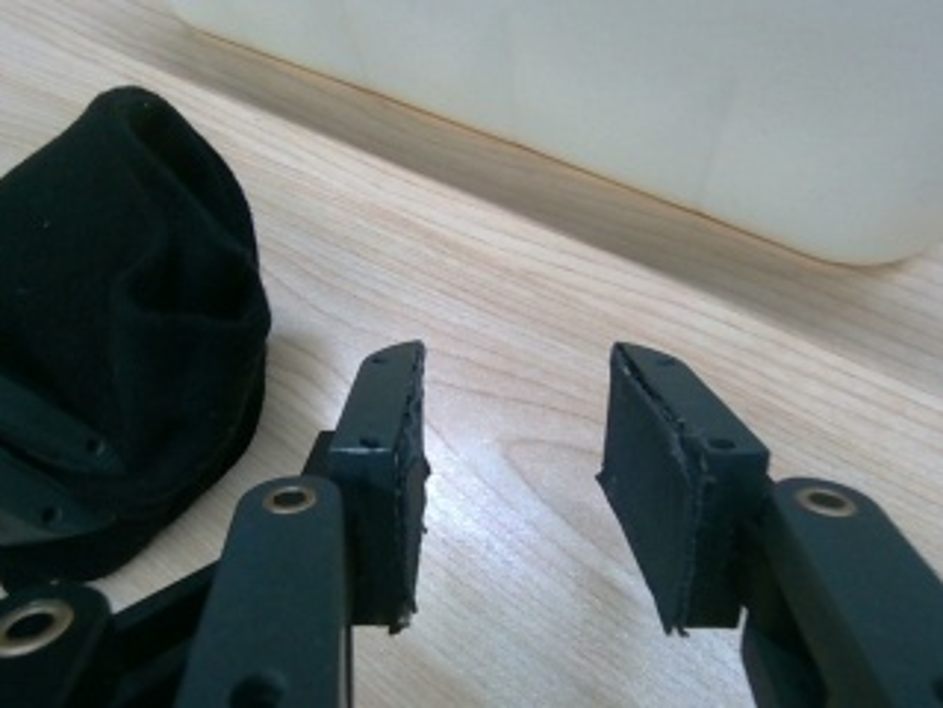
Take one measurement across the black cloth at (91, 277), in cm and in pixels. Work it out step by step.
Physical size ≈ 8.6 cm
Edges: (65, 131), (140, 547)
Size in pixels = √((140 - 65)² + (547 - 131)²) = 423 px
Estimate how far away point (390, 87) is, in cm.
20.3
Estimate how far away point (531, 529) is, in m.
0.14
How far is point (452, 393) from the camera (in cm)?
15.5
